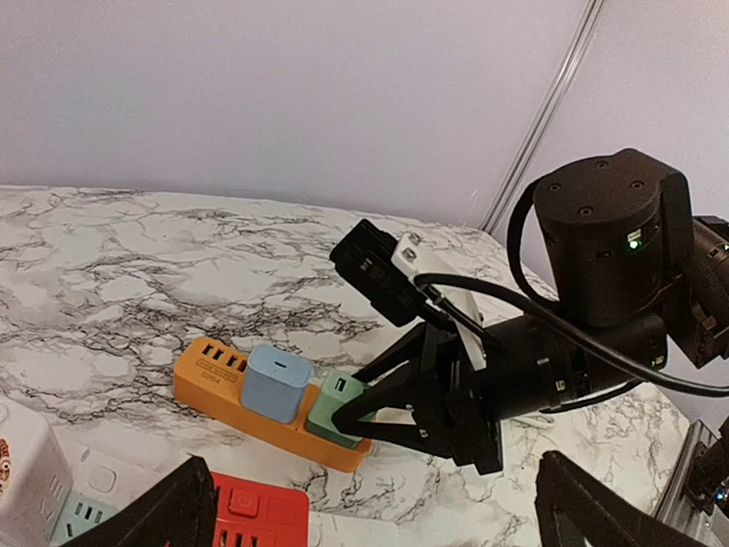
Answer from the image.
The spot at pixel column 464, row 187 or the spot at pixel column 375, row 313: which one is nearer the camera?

spot at pixel column 375, row 313

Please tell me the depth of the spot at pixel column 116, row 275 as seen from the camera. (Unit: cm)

34.4

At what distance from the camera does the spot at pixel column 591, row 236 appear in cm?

13.3

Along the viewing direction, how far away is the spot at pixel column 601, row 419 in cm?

45.5

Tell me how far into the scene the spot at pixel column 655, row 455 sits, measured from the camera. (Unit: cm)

42.6

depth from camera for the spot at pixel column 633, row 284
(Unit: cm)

13.8

